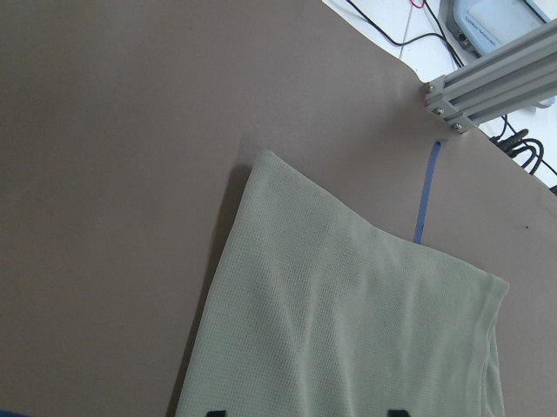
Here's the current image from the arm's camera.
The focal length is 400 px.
Seen from the camera, of point 241,34 and point 46,363 the further one is point 241,34.
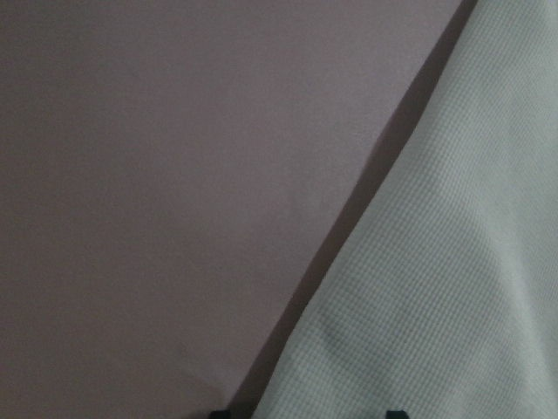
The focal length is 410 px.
Seen from the camera, of point 391,144 and point 8,156 the further one is point 391,144.
